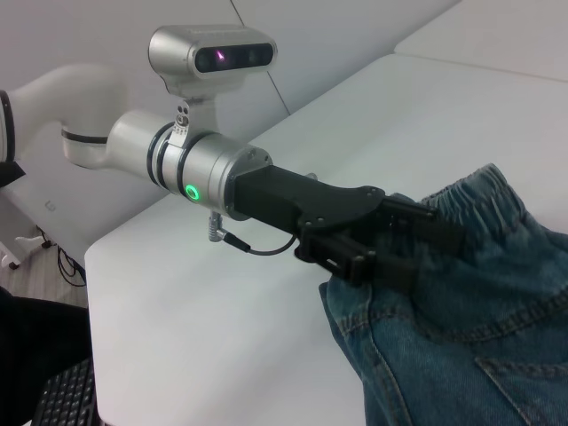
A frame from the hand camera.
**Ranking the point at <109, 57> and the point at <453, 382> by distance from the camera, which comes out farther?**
The farther one is the point at <109, 57>.

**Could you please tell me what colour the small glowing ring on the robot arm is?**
Bright green

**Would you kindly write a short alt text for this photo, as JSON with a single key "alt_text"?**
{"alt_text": "A robot arm with a camera mounted on it grips a denim garment on a table."}

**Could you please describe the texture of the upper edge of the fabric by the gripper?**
The upper edge is gathered into small, ruffled folds.

